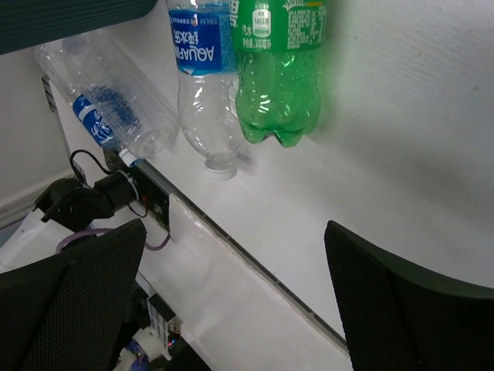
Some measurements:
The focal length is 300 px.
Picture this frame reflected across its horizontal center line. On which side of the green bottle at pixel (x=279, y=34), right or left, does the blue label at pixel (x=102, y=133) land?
left
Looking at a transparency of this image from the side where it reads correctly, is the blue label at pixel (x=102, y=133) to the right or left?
left
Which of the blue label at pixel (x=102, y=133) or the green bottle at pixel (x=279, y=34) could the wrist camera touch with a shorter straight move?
the green bottle
